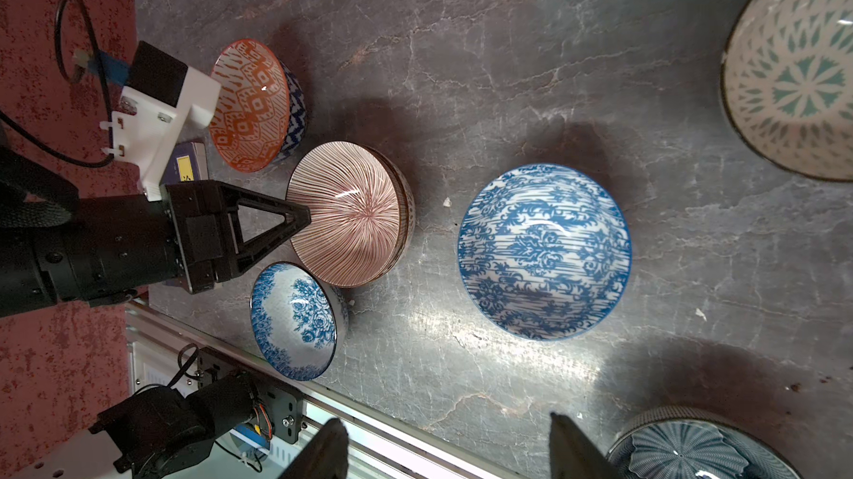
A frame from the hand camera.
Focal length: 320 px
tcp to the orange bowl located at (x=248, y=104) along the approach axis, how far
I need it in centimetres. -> It's 32.9 cm.
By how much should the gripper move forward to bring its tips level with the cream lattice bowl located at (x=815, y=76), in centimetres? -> 16.8 cm.
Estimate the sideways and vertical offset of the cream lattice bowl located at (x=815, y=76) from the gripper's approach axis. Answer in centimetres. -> It's 23.4 cm right and 9.1 cm up in the gripper's frame.
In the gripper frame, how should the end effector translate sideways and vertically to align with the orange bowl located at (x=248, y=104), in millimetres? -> Aligning the claw with the orange bowl located at (x=248, y=104) in the end effector's frame takes 221 mm left and 66 mm up.
